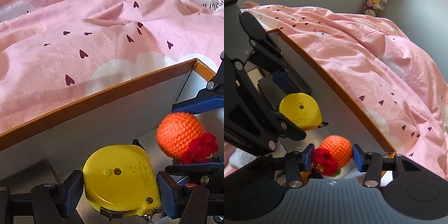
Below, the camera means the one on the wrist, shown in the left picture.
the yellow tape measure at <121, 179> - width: 4.7 cm
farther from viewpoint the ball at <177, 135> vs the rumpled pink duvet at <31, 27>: the rumpled pink duvet
